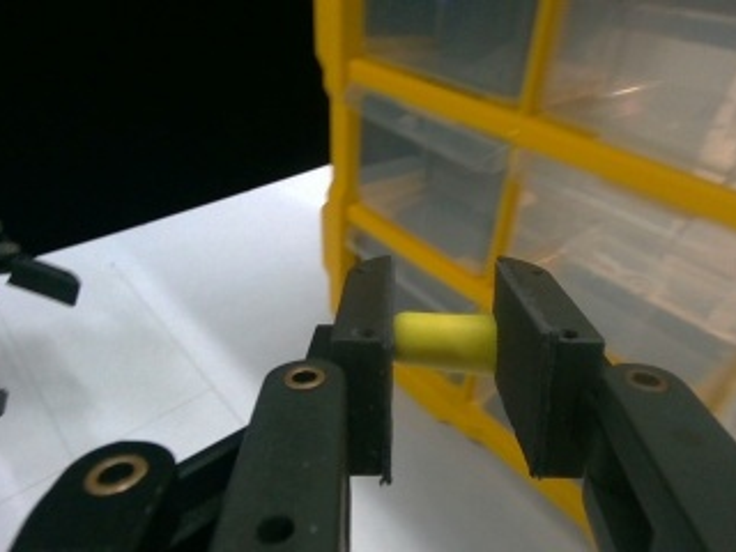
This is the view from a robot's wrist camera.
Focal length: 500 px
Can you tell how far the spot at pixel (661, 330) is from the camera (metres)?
0.204 m
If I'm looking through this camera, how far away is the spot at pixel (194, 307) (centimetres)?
43.4 cm
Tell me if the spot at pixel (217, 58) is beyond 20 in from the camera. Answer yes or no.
Yes
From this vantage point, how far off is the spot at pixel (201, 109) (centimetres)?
105.2 cm
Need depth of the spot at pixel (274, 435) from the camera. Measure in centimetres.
6.1 cm
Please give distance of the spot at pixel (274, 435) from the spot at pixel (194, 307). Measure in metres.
0.397 m
